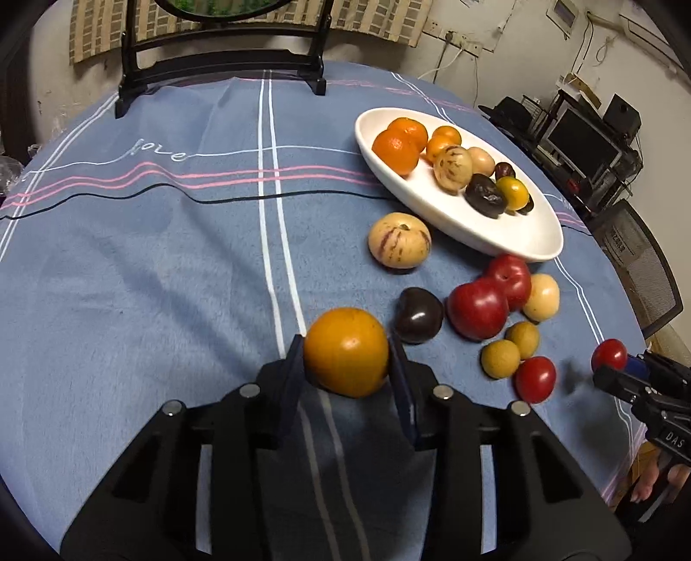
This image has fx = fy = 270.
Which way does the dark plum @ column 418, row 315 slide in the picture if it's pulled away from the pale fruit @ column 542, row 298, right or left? left
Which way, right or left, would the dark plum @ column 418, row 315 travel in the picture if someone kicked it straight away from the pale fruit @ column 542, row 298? left
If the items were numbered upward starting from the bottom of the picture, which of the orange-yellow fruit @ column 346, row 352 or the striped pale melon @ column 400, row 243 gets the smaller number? the orange-yellow fruit
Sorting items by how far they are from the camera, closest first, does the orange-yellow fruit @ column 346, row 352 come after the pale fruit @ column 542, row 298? no
